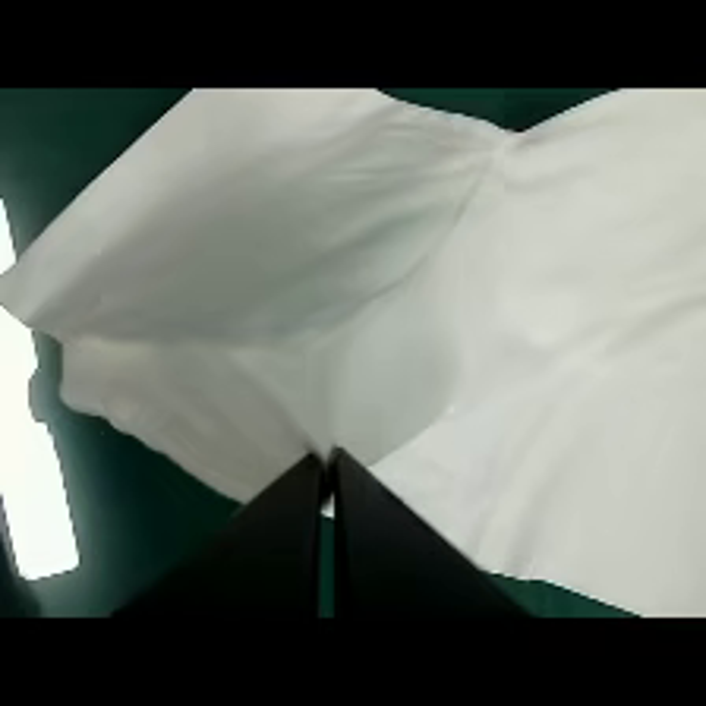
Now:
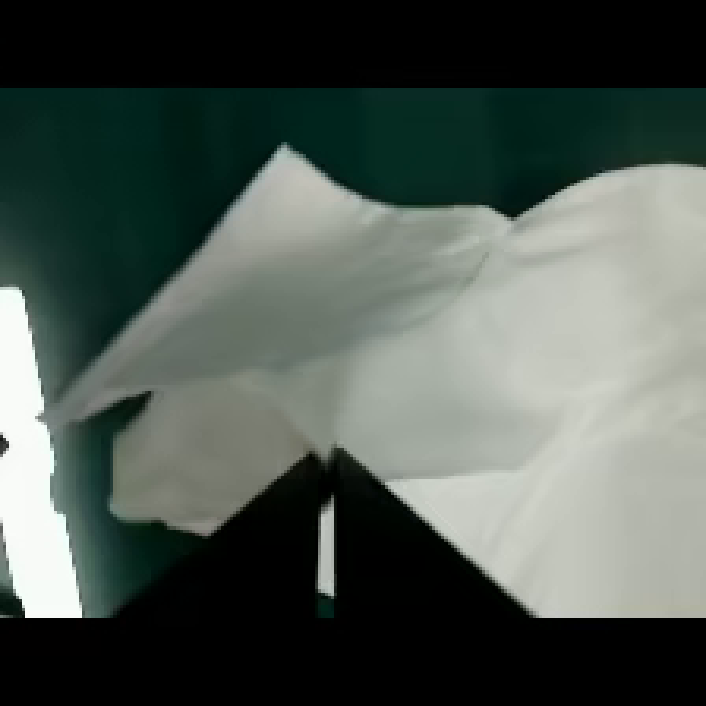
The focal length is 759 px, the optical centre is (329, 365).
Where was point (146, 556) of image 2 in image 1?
[139, 485]
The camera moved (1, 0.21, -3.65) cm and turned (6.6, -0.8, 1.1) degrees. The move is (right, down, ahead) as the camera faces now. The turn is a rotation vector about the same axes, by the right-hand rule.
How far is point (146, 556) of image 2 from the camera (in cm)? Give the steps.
In image 1: (139, 485)
Lens distortion: small
Corrected for the turn = (139, 485) rotated by (-6.6, 0.8, -1.1) degrees = (149, 580)
Disparity in y = 580 - 556 = 24 px
Pixels from centre = 580 - 365 = 215 px
Depth = (focal length * move down - pixels from centre * move ahead) / disparity = (759 * 0.21 - 215 * (-3.65)) / 24 = (159.39 - (-784.75)) / 24 = 944.14 / 24 = 39.3 cm
